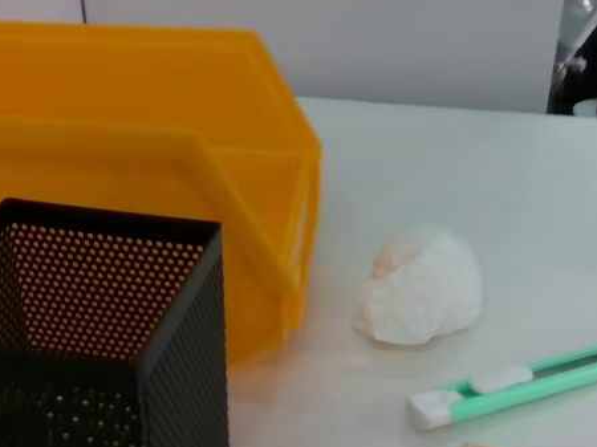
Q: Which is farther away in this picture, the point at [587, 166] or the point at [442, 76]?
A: My answer is the point at [442, 76].
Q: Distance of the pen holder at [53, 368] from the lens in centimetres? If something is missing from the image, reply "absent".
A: I'd estimate 18.7 cm.
